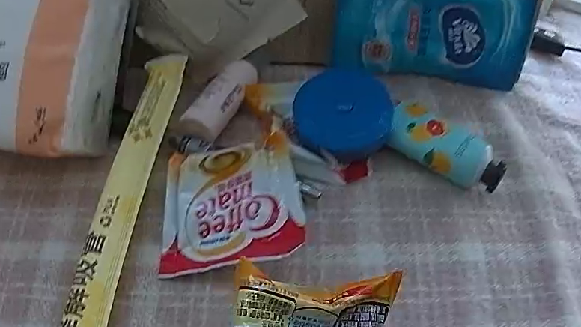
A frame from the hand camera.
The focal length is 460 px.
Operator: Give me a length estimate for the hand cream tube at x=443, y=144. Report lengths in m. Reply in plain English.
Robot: The true length of the hand cream tube at x=443, y=144, not its pixel size, is 0.062 m.
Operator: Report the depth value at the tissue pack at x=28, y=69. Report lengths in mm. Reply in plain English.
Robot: Relative to the camera, the tissue pack at x=28, y=69 sits at a depth of 168 mm.
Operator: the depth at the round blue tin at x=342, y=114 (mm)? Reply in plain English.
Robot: Seen from the camera, the round blue tin at x=342, y=114 lies at a depth of 215 mm.
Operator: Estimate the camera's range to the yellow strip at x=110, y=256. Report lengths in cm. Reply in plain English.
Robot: The depth of the yellow strip at x=110, y=256 is 16.9 cm.
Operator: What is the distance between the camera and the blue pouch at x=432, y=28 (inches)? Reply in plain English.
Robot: The blue pouch at x=432, y=28 appears at a camera distance of 9.4 in.
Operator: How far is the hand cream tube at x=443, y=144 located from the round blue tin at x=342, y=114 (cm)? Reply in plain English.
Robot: Measured in 3D, the distance from the hand cream tube at x=443, y=144 to the round blue tin at x=342, y=114 is 5.1 cm.
